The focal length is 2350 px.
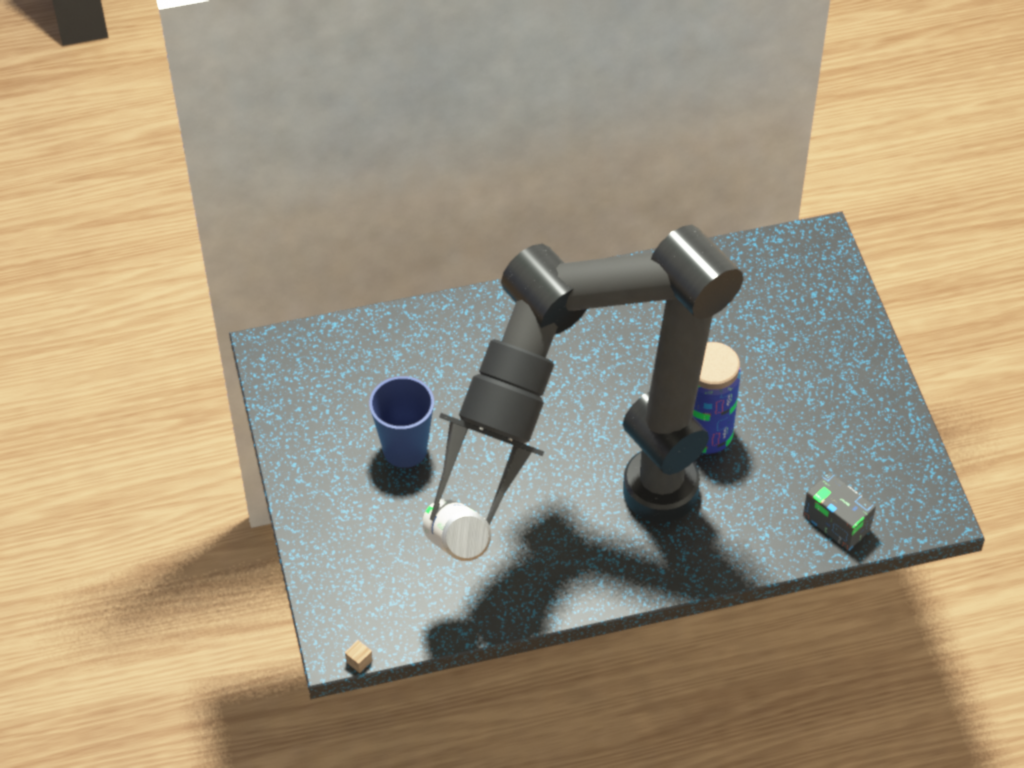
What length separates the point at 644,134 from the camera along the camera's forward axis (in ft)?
10.019

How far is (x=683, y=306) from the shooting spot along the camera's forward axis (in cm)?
247.0

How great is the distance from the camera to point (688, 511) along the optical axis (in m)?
2.751

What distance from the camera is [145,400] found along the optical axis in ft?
12.132

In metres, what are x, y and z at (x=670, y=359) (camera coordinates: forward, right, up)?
(2.540, 0.171, 0.026)

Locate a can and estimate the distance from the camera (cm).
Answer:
[457,530], 246.1 cm

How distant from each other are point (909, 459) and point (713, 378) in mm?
283

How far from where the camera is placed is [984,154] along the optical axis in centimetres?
399.1

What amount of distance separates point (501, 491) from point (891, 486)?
1.718 feet

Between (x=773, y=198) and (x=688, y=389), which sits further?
(x=773, y=198)

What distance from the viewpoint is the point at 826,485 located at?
2.720 meters

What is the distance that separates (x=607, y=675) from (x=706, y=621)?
0.567 feet

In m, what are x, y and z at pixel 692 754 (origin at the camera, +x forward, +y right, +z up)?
(3.329, 0.256, -0.525)

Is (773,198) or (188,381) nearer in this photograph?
(773,198)

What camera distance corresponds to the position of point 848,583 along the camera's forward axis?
11.461 ft

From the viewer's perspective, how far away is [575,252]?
10.550ft

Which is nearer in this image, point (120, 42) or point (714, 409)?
point (714, 409)

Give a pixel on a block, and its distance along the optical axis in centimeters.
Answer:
(358, 656), 262.3 centimeters

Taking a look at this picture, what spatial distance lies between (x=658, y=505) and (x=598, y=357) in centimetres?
25.0
